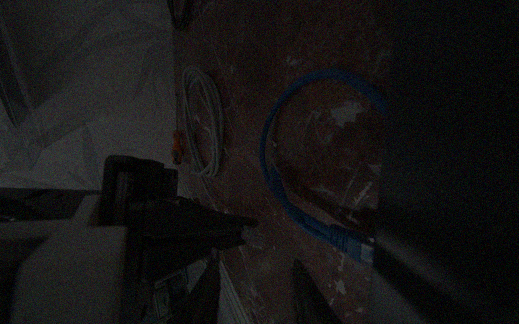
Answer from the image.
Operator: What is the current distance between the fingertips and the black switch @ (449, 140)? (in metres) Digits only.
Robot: 0.096
